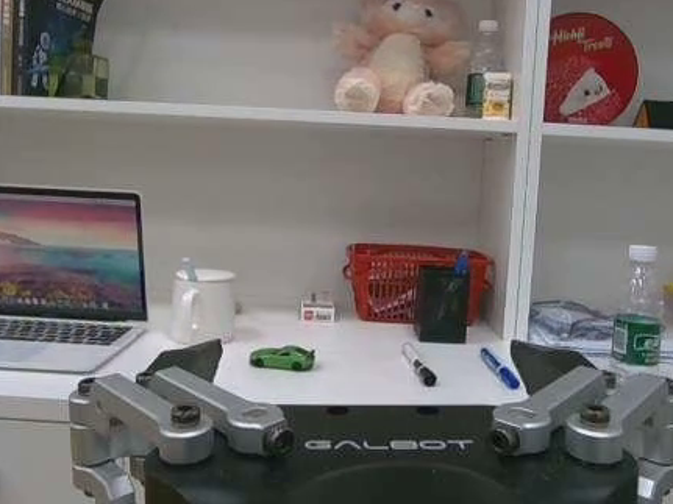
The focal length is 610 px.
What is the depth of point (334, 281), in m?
1.20
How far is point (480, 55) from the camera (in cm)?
103.9
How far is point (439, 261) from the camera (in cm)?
100.2
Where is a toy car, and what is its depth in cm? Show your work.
Position in the image: (283, 356)
Opposite edges: (250, 358), (314, 358)
Apparent size = 314 - 250 = 64 px
Physical size: about 8.2 cm
Depth = focal length * physical size / apparent size = 610 * 8.2 / 64 = 78.2 cm
